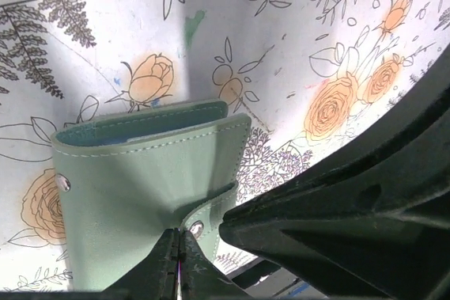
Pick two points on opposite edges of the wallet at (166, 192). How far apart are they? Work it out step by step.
Real span: about 7.6 cm
Opposite edges: (62, 209), (235, 182)
Apparent span = sqrt((235 - 62)^2 + (209 - 182)^2) = 175 px
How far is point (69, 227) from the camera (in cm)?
13.2
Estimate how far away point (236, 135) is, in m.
0.138
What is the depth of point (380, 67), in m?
0.192
